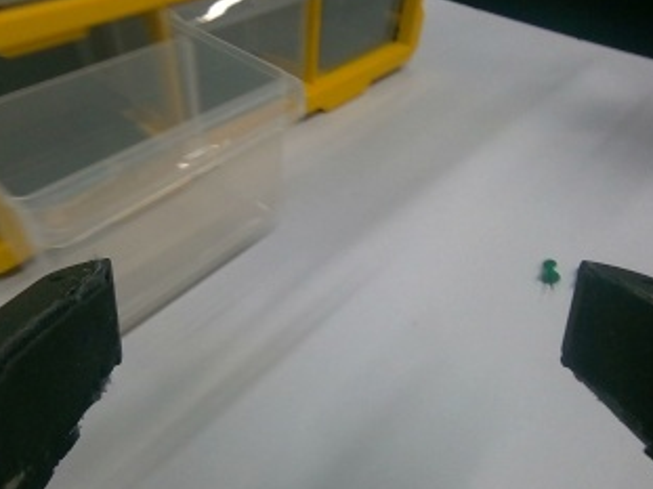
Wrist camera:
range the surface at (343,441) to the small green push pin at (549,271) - 0.153 metres
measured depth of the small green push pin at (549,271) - 0.262 metres
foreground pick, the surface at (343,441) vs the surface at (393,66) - the surface at (343,441)
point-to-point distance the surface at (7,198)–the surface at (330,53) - 0.285 metres
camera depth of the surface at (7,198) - 0.126 metres
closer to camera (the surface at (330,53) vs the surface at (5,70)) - the surface at (5,70)
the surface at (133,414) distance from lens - 0.189 metres
